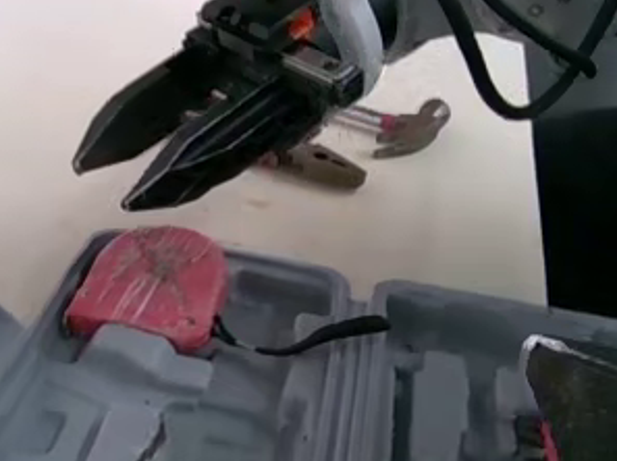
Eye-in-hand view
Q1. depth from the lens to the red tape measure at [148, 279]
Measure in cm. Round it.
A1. It's about 33cm away.

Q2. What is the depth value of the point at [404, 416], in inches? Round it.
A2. The point at [404, 416] sits about 11in away.

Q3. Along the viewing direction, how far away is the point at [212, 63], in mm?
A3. About 339mm from the camera.

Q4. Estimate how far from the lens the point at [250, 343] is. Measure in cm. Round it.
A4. Roughly 32cm.

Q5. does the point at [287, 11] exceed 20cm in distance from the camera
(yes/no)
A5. yes

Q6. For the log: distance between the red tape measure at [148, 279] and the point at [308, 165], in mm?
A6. It's about 156mm.

